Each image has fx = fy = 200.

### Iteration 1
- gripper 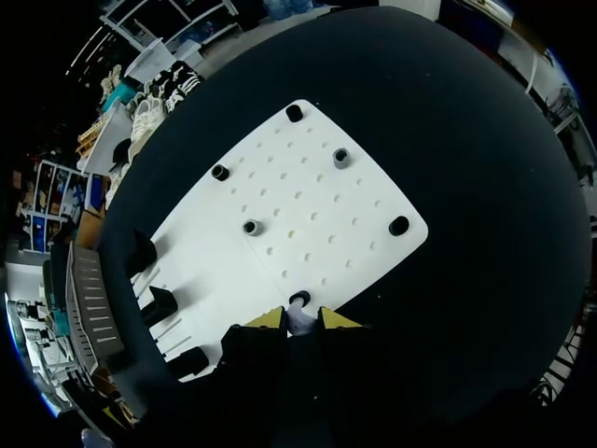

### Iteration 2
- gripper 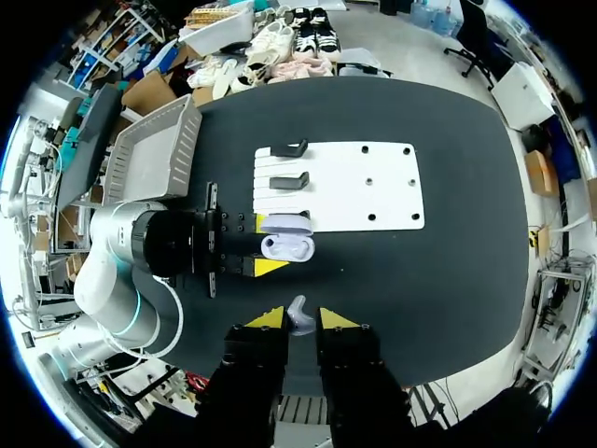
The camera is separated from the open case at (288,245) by 18.1 cm.
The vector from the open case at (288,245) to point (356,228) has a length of 16.8 cm.
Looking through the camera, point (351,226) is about 31.5 cm away.
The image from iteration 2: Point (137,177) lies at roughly 41.4 cm from the camera.
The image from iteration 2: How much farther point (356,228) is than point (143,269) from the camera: 16.9 cm.
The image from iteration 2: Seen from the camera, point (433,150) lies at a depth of 30.2 cm.
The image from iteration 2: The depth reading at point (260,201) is 33.9 cm.
